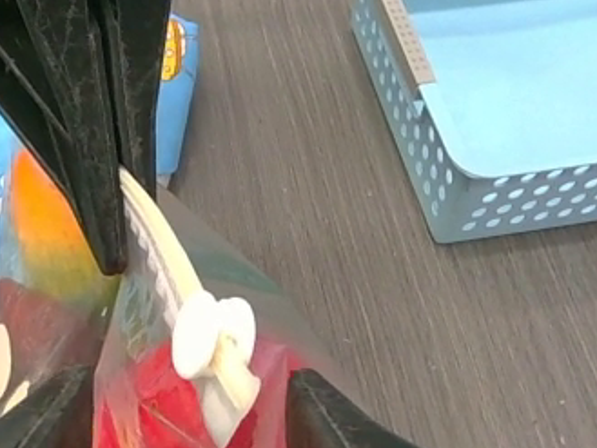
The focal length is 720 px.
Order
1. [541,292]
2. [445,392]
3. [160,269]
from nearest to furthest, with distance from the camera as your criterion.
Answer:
[160,269], [445,392], [541,292]

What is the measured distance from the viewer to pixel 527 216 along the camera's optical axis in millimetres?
436

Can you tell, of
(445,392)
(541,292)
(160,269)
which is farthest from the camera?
(541,292)

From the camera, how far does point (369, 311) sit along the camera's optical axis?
41.8 cm

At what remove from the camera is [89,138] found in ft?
0.598

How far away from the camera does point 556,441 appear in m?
0.390

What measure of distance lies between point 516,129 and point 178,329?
1.370 feet

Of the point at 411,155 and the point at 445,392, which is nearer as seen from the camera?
the point at 445,392

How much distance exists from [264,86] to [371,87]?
7.4 centimetres

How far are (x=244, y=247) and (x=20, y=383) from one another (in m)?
0.207

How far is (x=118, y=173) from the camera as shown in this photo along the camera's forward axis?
190 millimetres

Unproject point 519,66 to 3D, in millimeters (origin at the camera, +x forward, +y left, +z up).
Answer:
(537, -152, 109)

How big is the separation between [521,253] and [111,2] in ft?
1.105

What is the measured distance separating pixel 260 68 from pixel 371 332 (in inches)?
8.21

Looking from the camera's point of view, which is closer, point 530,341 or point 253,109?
point 530,341

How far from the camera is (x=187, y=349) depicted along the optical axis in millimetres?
125

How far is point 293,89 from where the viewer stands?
0.503 metres

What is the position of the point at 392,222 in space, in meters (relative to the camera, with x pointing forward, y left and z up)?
(0.453, -0.057, 0.000)

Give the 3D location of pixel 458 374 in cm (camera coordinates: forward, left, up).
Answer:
(40.4, -8.8, -8.4)

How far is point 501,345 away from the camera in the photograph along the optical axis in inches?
16.41

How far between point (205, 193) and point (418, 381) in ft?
0.559

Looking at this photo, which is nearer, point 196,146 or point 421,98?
point 421,98

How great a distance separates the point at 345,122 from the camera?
1.615 ft
